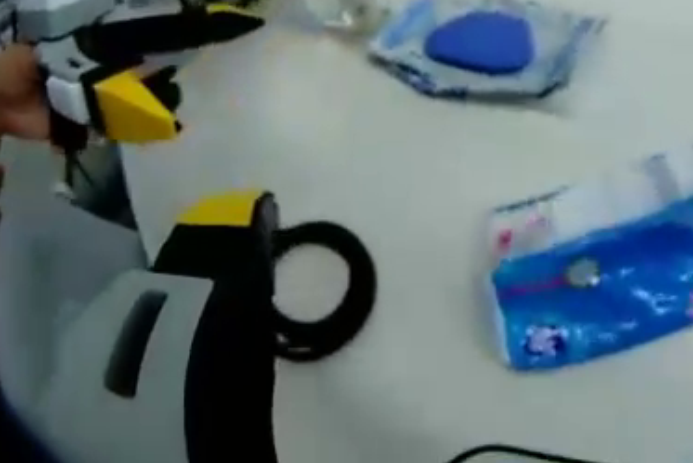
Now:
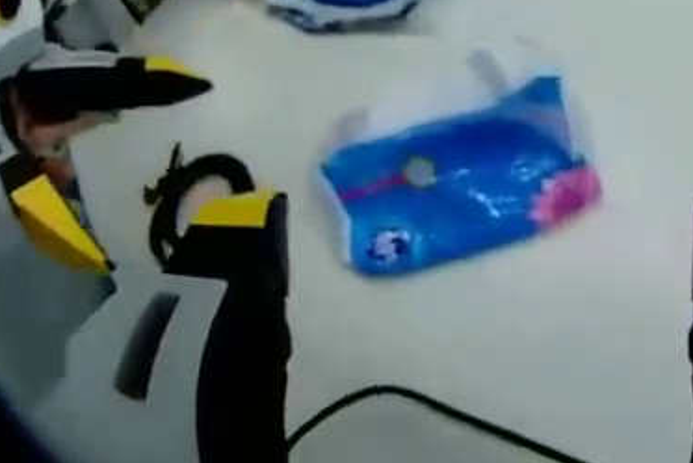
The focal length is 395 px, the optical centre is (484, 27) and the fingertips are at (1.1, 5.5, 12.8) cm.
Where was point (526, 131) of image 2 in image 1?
out of view
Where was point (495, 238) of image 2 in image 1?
[649, 333]
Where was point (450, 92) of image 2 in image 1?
[618, 194]
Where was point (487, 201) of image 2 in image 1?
[651, 301]
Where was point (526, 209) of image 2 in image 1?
[685, 306]
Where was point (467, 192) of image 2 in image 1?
[631, 292]
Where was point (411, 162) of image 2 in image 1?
[576, 264]
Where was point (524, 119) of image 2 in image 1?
out of view
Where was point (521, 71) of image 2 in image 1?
[692, 178]
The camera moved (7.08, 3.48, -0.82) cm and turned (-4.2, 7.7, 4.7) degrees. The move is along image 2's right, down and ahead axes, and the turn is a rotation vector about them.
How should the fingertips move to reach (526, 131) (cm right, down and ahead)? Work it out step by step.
Same point in image 1: out of view, so can't triangulate
Depth by eye ≈ 19.3 cm
Right of the camera = (x − centre x) × depth / focal length = (526 − 484) × 19.3 / 395 = 2.1 cm
Down from the camera = (y − centre y) × depth / focal length = (131 − 27) × 19.3 / 395 = 5.1 cm
From the fingertips = (right, down, depth) − fingertips = (2.1, 5.1, 19.3) − (1.1, 5.5, 12.8) = (1.0, -0.4, 6.5) cm
Would closing now pinch that exact spot? no
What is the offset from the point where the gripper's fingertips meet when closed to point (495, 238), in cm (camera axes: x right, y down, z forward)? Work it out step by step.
Same point in image 1: (649, 333)
Lens distortion: too large to triangulate
Depth by eye ≈ 16.7 cm
Right of the camera ≈ 0.5 cm
Down from the camera ≈ 9.9 cm
From the fingertips = (right, down, depth) − fingertips = (0.5, 9.9, 16.7) − (1.1, 5.5, 12.8) = (-0.6, 4.4, 3.9) cm
Would closing now pinch that exact spot? no
